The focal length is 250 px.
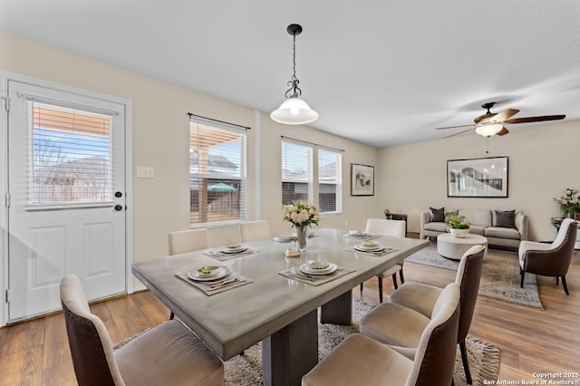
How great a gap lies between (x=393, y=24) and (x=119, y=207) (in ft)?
10.4

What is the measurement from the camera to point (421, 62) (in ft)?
8.42

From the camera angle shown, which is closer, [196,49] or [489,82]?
[196,49]

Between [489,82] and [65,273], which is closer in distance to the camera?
[65,273]

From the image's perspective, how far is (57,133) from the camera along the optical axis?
2.39 metres

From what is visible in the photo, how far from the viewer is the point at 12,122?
2.15 metres

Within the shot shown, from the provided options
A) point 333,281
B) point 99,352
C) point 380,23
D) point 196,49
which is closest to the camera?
point 99,352

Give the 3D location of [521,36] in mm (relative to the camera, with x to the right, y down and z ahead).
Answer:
(1966, -1327, 2104)

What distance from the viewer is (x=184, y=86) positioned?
3.13 metres

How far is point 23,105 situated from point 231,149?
212 cm

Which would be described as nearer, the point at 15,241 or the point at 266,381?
the point at 266,381

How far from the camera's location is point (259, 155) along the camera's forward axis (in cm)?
397

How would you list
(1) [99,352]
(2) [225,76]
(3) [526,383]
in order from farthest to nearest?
(2) [225,76] > (3) [526,383] > (1) [99,352]

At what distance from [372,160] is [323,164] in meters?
2.24

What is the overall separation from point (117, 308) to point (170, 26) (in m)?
2.65

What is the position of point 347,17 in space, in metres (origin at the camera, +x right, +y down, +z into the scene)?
(0.44, -1.35, 1.91)

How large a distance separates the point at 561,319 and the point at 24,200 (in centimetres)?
492

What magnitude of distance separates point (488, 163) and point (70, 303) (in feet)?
22.8

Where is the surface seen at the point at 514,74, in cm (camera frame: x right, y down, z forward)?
(250, -132, 276)

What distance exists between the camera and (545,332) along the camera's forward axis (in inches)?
79.8

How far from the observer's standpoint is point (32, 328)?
82.9 inches

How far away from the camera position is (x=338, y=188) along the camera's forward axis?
5695 mm

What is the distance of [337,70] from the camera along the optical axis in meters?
2.72
